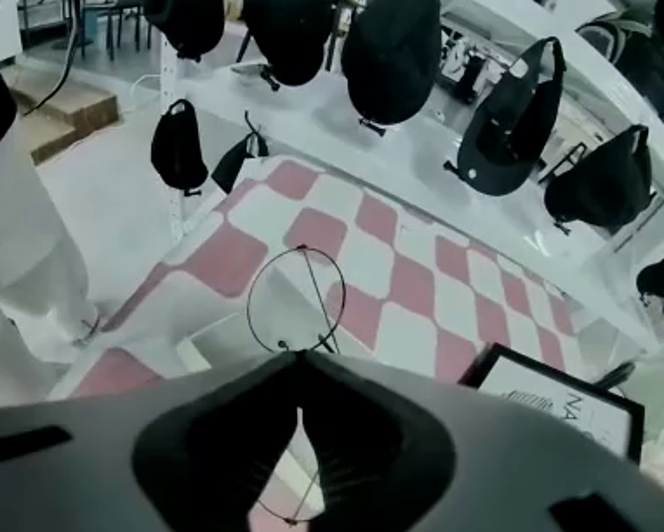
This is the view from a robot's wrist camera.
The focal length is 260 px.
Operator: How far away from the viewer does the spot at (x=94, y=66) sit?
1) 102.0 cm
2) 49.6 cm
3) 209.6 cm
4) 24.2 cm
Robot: 1
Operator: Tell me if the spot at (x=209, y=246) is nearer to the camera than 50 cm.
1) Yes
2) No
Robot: 1
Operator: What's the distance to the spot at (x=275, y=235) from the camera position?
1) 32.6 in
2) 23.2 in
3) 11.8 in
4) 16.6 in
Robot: 3
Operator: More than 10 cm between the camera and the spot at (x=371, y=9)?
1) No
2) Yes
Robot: 2
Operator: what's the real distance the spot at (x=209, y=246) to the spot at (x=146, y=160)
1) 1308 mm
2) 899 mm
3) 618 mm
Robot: 1
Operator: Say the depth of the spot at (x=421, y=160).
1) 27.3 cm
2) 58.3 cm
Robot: 2
